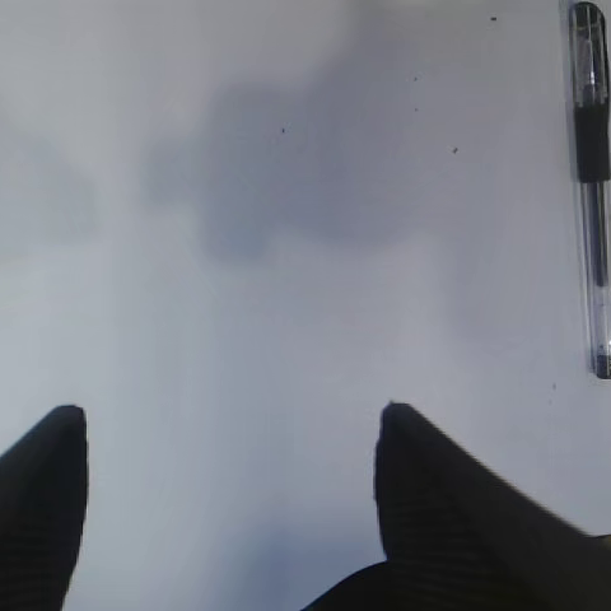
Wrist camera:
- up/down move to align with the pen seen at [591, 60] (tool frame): 6.6 cm up
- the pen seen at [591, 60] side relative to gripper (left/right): right
